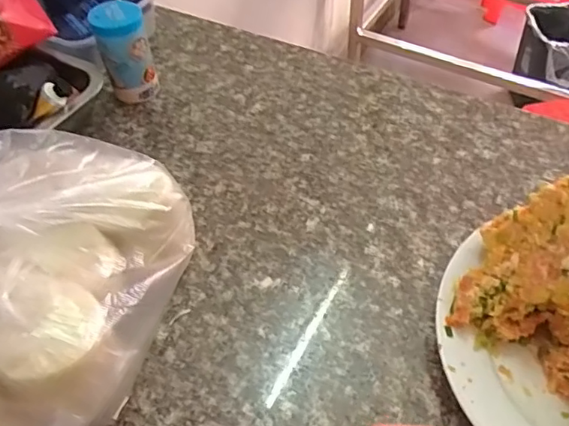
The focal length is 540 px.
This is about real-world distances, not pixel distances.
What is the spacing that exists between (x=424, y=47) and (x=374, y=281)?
1839 mm

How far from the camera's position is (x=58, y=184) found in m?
0.357

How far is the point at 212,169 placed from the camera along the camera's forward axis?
1.685 feet

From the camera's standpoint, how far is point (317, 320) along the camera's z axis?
15.91 inches

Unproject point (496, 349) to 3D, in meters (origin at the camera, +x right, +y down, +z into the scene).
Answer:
(0.149, 0.096, 0.366)

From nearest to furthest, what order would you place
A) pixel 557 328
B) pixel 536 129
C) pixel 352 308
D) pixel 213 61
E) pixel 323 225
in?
pixel 557 328 → pixel 352 308 → pixel 323 225 → pixel 536 129 → pixel 213 61

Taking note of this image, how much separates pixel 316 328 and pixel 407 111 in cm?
27.1

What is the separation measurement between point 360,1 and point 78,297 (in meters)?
1.430

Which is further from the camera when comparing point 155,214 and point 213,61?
point 213,61

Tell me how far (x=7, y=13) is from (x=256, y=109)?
23.3 centimetres

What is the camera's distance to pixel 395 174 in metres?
0.498

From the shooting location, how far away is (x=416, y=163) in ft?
1.664

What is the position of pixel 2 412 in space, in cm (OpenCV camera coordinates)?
(-15.4, 10.9, 30.2)

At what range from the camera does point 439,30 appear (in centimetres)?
211.6

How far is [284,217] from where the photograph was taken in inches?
18.61

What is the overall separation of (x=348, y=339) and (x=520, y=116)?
315mm

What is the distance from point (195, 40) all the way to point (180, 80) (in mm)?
77

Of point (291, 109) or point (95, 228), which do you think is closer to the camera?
point (95, 228)

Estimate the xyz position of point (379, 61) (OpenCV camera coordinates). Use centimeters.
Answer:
(33.8, -53.5, 190.3)

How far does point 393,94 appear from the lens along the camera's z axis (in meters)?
0.576

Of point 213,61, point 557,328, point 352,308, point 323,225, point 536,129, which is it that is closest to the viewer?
point 557,328

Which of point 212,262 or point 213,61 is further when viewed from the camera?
point 213,61

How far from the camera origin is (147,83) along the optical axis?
1.877 feet
